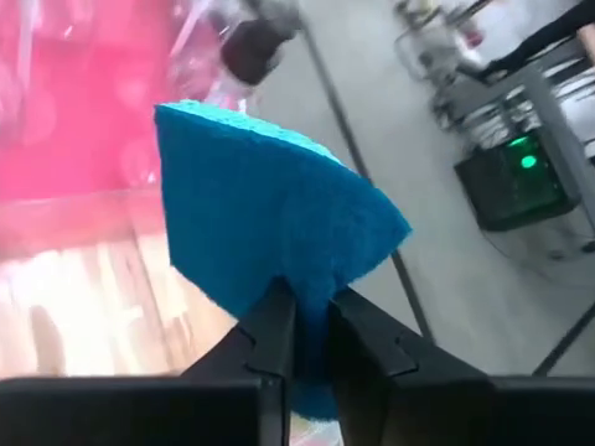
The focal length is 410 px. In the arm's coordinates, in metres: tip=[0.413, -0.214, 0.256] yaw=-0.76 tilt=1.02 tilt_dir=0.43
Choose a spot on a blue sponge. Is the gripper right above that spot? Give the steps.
Blue sponge: pixel (268, 217)
Spot straight below the gripper: (310, 294)
Error right in the image ≈ -0.019 m
Error up in the image ≈ 0.013 m
Image right, in the arm's axes = (cos(yaw), sin(yaw)) = (cos(-0.76), sin(-0.76)) = (0.725, -0.689)
Image up, in the arm's axes = (-sin(yaw), cos(yaw)) = (0.689, 0.725)
Move = error right × image right + error up × image up = -0.019 × (0.725, -0.689) + 0.013 × (0.689, 0.725) = (-0.005, 0.023) m
New position = tip + move = (0.413, -0.214) + (-0.005, 0.023) = (0.408, -0.191) m
Distance to move = √((-0.005)² + 0.023²) = 0.024 m
Lined up (within 0.02 m)? 0.024 ≥ 0.02, so no
